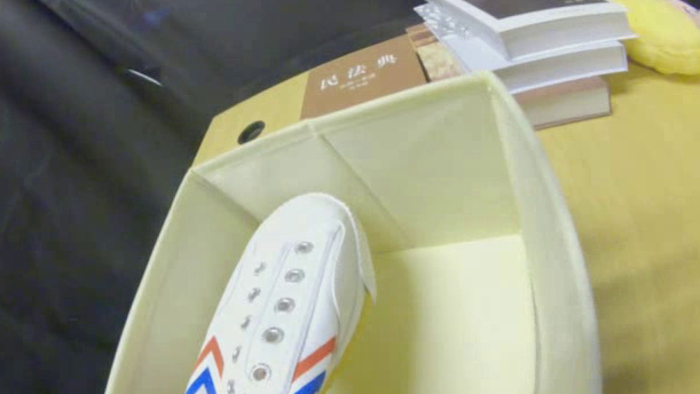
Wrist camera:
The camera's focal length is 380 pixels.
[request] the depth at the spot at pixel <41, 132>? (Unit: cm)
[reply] 53 centimetres.
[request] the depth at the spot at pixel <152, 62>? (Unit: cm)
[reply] 73 centimetres.
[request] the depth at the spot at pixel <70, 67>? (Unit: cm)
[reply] 59 centimetres.
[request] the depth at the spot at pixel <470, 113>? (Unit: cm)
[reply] 17 centimetres.
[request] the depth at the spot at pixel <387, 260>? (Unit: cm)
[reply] 30 centimetres.
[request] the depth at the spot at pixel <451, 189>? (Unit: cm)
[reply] 23 centimetres.
